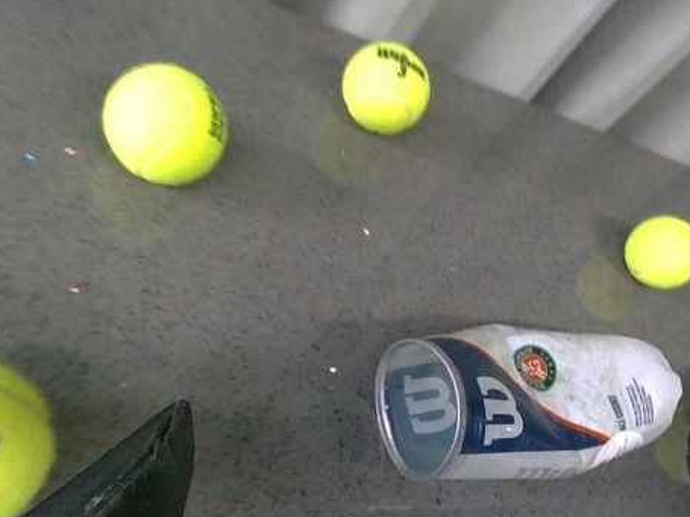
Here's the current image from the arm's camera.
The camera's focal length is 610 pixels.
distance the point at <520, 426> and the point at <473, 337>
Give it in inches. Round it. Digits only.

2

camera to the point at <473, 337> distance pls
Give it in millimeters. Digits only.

341

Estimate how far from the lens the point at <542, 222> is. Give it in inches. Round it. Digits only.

22

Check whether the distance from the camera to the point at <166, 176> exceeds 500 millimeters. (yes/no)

No.

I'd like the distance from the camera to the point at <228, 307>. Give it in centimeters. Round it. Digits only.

35

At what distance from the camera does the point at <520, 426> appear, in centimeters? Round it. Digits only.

31

